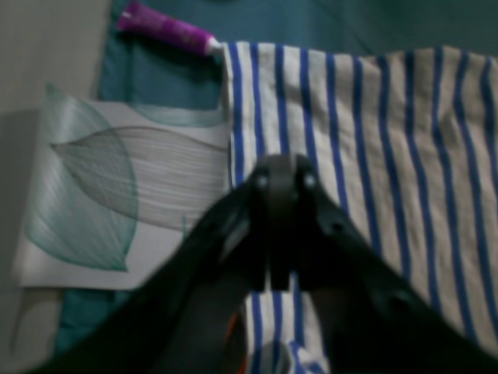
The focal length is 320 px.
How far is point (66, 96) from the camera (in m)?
0.215
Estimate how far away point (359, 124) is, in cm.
21.4
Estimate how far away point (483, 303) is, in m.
0.196
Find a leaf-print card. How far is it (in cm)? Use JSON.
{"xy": [125, 191], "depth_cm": 20.4}
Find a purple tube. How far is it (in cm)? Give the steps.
Position in the image: (167, 33)
Edges: (121, 14), (218, 44)
Span in pixels = sqrt((218 - 121)^2 + (44 - 14)^2) = 102 px
Real span: about 7.4 cm
Depth = focal length * real span / span in pixels = 320 * 7.4 / 102 = 23.2 cm
